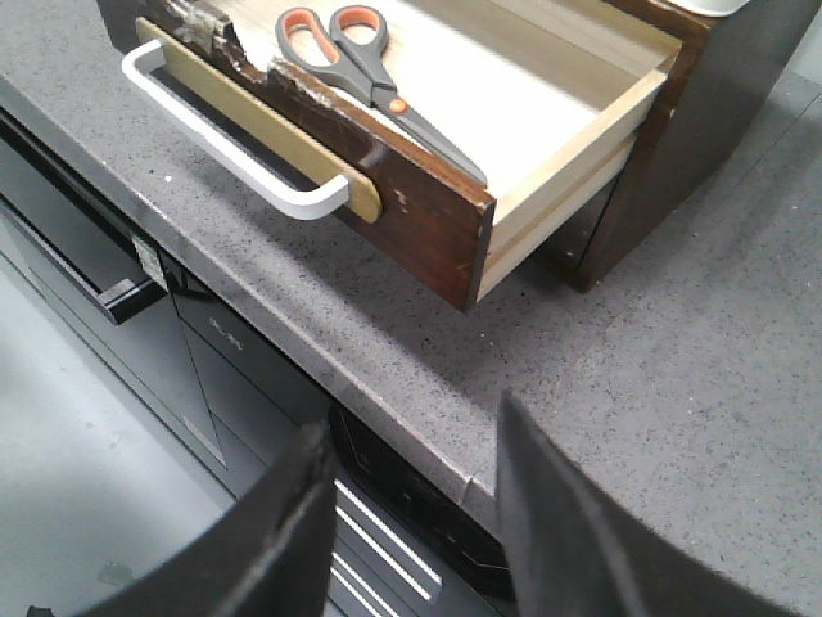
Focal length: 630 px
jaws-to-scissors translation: left by 0.037 metres / up by 0.061 metres / forward by 0.332 metres
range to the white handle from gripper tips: 0.209 metres
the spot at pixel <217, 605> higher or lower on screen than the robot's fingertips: lower
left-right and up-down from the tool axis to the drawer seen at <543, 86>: right by 0.084 metres / up by 0.052 metres
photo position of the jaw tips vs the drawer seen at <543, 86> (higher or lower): lower
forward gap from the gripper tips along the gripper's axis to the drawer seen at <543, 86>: 0.341 metres
